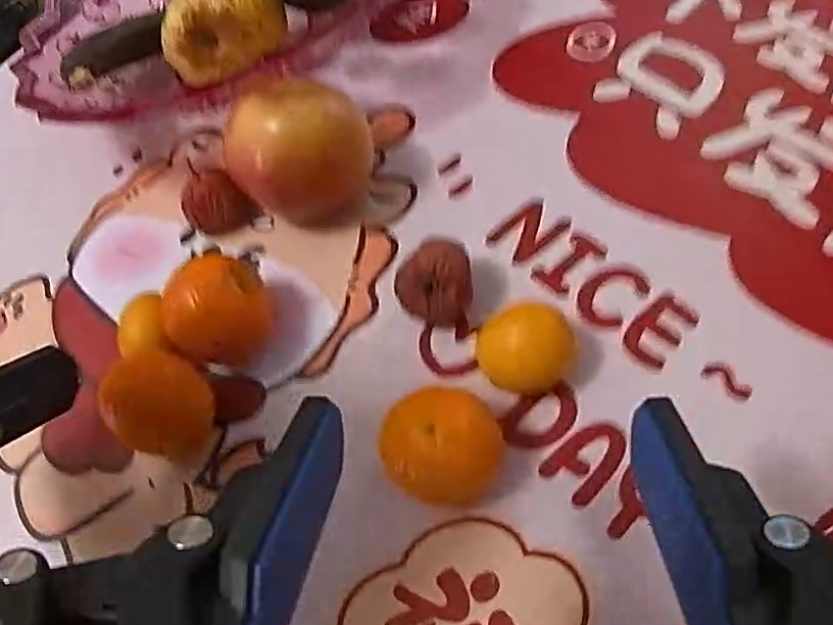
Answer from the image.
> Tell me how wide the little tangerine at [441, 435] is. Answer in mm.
39mm
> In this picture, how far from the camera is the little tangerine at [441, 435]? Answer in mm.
185mm
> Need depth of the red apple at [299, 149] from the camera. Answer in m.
0.237m
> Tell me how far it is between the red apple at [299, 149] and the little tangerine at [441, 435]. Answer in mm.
124mm
